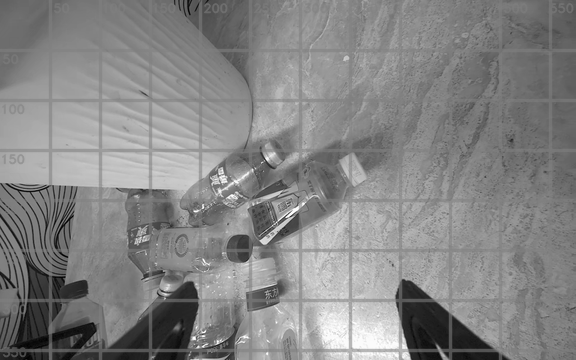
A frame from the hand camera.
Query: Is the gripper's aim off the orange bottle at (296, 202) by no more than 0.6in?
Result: No
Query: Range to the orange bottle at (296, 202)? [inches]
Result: About 8.0in
